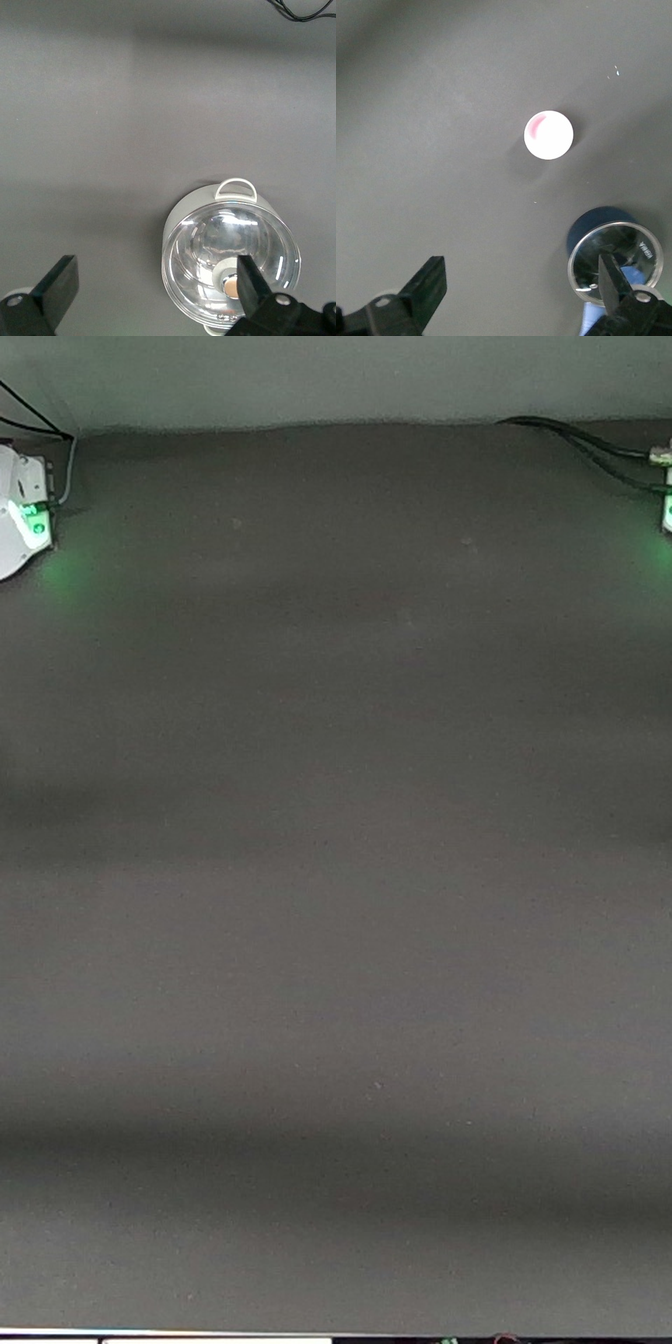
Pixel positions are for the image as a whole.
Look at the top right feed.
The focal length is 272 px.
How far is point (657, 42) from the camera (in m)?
0.476
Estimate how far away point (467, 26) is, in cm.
45.3
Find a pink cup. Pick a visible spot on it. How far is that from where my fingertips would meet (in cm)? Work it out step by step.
Where the fingertips would meet: at (523, 273), depth ≈ 16.4 cm
Pink cup: at (548, 134), depth ≈ 43.0 cm
Forward = object depth - fingertip depth = 43.0 - 16.4 = 26.6 cm
Right of the fingertips ≈ 2.3 cm
Down from the fingertips ≈ -11.9 cm
Straight-line distance = √(forward² + right² + down²) = √(26.6² + 2.3² + (-11.9)²) = 29.2 cm
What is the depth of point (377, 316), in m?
0.099
